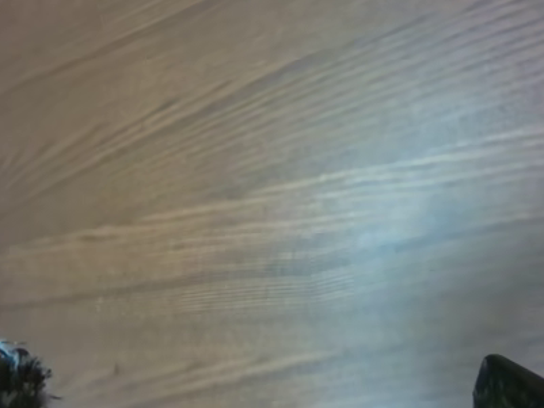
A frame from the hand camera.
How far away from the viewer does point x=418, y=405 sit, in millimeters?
I'd say 377 millimeters.

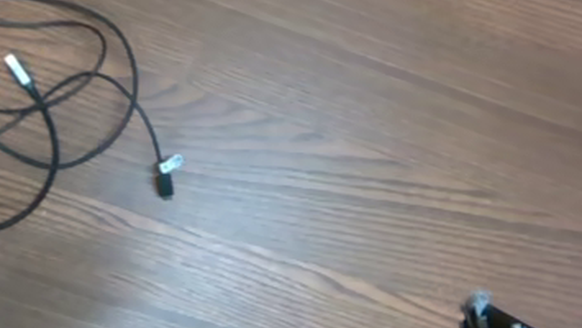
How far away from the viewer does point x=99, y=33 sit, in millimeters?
I'd say 457 millimeters.

